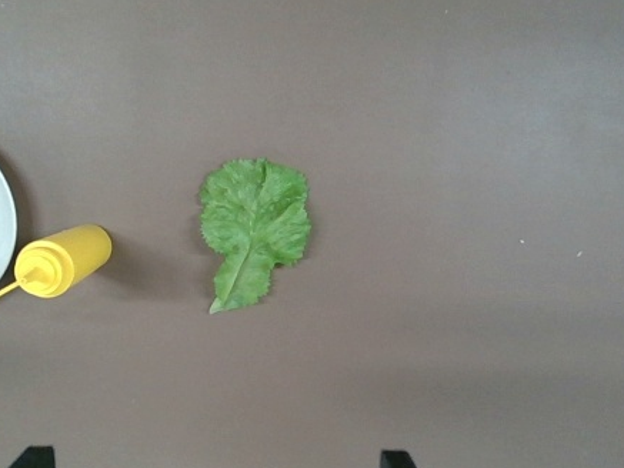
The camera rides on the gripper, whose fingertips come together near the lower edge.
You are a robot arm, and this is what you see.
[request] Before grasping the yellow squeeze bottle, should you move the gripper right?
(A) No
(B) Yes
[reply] A
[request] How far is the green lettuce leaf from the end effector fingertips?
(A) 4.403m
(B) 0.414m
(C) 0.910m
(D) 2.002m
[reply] B
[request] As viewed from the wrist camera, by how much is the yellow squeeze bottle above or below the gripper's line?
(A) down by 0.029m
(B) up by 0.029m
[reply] B
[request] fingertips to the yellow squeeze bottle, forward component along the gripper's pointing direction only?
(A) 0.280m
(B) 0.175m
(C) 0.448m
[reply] A
